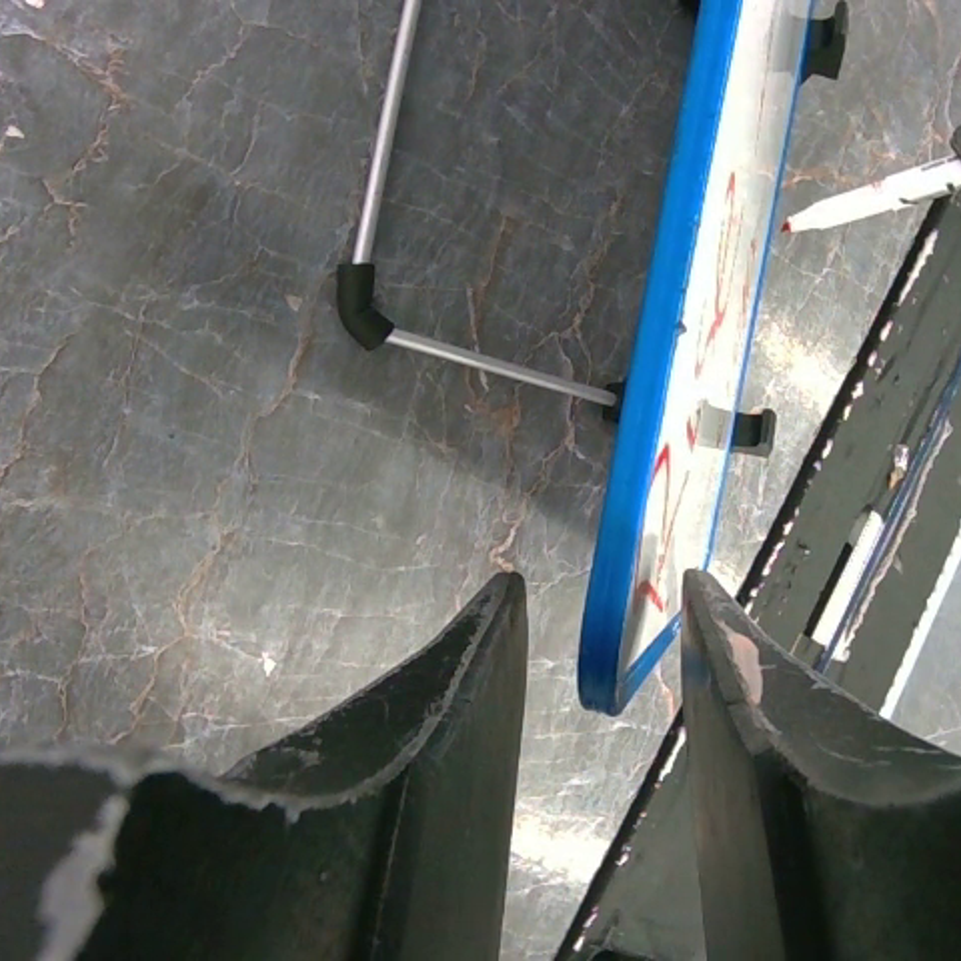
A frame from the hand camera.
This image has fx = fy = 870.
With the picture turned half a revolution, where would the white marker at (919, 185) lie relative to the gripper, right or left?
A: right
B: left
B
In image pixels, stepping by dx = x of the metal prop leg at (365, 321) minus x of the white marker at (919, 185) moves you which way, right or left?
A: left
B: right
A
